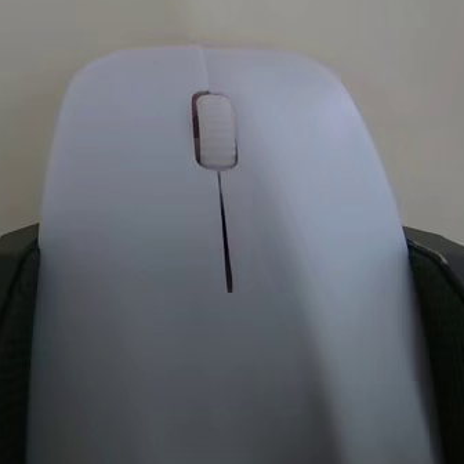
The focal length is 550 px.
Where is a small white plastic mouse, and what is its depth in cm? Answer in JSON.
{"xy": [229, 365], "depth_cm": 7.6}
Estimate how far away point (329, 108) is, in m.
0.098
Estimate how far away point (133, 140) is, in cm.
9.3
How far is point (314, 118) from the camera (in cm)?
9.6
